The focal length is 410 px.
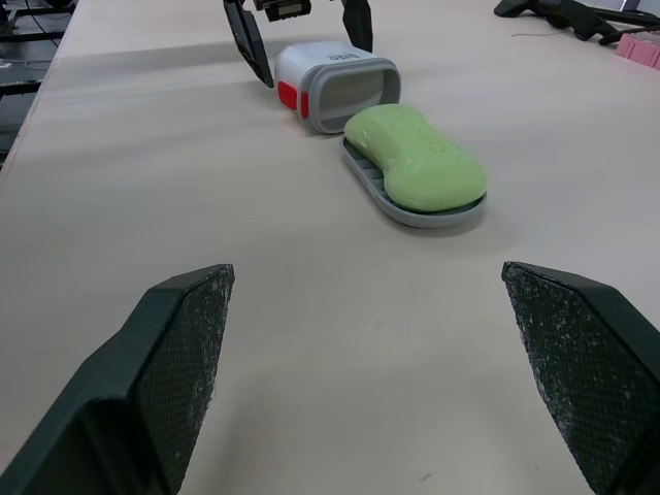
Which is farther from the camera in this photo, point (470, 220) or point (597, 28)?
point (597, 28)

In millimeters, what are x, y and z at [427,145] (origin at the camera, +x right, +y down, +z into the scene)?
(47, -50, 196)

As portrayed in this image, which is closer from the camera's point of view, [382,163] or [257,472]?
[257,472]

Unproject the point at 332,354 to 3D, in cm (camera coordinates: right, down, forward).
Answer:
(0.0, 3.5, 13.2)

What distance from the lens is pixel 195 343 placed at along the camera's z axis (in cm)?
7.6

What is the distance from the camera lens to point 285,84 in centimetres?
26.3

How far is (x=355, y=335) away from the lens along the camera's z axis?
0.139 metres

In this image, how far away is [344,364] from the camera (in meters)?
0.129

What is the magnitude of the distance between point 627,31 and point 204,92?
1.428ft

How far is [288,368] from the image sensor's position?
0.410 ft

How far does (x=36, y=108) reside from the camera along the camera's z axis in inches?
11.55

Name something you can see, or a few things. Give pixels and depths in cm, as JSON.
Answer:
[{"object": "grey tray", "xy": [397, 215], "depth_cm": 18.7}]

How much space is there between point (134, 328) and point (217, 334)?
0.027 metres

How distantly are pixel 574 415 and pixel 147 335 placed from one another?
78 mm

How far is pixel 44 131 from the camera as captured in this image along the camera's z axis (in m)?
0.266

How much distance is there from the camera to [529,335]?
9.2 centimetres

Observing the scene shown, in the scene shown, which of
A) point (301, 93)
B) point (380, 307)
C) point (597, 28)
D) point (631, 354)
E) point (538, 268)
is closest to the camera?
point (631, 354)

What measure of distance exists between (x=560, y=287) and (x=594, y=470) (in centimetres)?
3.3
